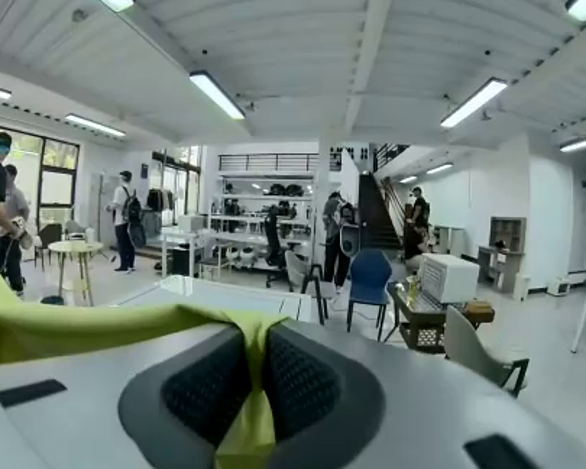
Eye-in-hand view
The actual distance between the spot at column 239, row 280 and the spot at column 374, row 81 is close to 13.5 feet.
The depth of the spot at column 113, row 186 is 15.5 feet.
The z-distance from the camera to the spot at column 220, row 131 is 16.2 feet.
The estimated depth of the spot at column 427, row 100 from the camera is 10.1 feet.
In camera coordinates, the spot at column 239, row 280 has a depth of 13.7 feet.
